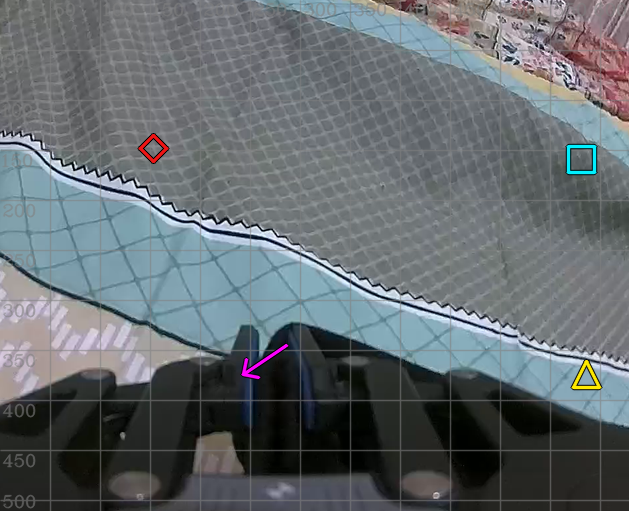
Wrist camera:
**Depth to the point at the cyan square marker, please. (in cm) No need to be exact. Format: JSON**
{"result_cm": 42}

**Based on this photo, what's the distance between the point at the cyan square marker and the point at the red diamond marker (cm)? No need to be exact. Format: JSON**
{"result_cm": 38}

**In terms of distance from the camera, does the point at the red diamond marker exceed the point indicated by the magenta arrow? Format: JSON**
{"result": true}

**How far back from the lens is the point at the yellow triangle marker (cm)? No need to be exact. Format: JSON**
{"result_cm": 32}

